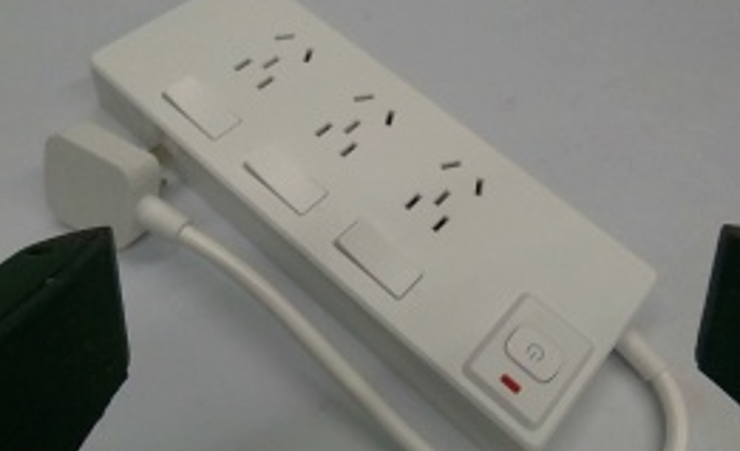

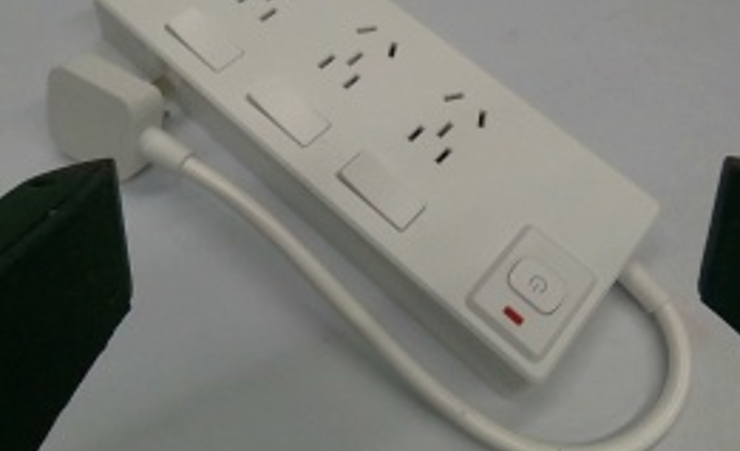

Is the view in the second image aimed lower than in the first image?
Yes
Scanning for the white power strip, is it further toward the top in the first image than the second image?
No
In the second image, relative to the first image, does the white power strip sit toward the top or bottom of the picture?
Top
